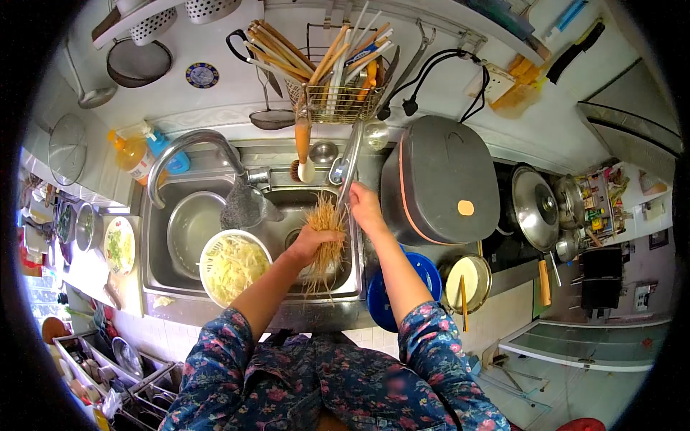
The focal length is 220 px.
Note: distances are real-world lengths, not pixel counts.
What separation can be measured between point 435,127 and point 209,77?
50.9 centimetres

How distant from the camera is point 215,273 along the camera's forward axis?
46.3 centimetres

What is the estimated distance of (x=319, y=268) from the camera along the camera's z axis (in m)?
0.460

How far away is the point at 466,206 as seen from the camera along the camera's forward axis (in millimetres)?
429

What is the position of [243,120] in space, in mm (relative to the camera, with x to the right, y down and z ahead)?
(-278, -223, 477)

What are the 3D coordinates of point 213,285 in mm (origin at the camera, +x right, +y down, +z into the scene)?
(-359, 195, 458)

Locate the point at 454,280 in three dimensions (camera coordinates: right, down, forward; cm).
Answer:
(31.9, 22.8, 62.4)

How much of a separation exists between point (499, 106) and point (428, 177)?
0.302m

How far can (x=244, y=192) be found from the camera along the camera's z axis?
1.654ft

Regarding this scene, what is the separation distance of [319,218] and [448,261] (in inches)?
17.27

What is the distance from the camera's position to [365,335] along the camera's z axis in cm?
124.6

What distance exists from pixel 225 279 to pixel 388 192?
1.628 ft

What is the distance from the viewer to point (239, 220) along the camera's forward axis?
0.507 m

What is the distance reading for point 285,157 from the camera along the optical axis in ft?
2.221

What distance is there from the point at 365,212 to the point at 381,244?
73 mm

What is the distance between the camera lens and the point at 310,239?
0.441 meters

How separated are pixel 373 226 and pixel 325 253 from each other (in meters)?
0.117

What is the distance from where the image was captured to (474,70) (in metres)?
0.329
